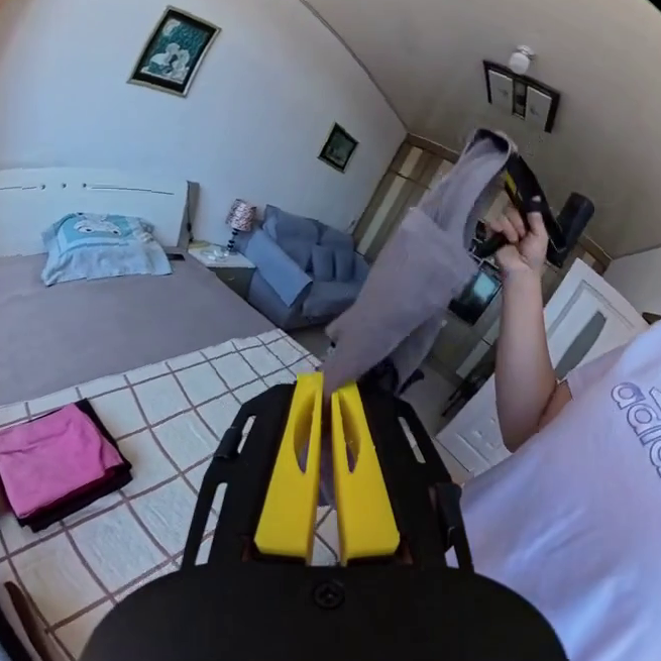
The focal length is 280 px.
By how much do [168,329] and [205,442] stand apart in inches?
26.05

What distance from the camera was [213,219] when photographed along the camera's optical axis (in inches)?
95.41

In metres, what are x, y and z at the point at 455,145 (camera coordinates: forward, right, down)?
(3.478, 1.813, -2.740)

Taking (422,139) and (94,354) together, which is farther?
(422,139)

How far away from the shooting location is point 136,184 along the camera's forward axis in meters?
1.627

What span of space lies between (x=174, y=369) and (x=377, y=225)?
13.689 feet

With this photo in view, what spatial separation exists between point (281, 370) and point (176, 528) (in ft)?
2.797

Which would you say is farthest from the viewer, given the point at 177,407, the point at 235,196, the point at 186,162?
the point at 235,196

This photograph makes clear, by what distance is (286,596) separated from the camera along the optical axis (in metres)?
0.037

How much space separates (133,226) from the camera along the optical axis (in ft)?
5.271

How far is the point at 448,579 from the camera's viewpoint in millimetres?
40

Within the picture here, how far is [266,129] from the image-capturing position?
89.82 inches

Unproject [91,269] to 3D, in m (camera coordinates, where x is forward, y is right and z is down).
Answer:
(1.239, -1.330, -0.401)

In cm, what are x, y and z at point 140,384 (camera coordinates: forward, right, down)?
(85.1, -67.4, 17.2)

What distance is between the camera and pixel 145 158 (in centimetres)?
158.3

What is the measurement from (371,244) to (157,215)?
334.9cm

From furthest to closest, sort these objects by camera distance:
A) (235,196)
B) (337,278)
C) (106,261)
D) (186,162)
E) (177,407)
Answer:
(337,278) > (235,196) > (186,162) > (106,261) > (177,407)

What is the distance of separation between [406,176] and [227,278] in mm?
3396

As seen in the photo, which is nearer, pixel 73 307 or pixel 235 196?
pixel 73 307

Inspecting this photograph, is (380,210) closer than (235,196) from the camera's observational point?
No

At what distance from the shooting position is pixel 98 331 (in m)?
0.967

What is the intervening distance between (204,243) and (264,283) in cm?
69.1

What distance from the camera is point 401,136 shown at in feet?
13.039
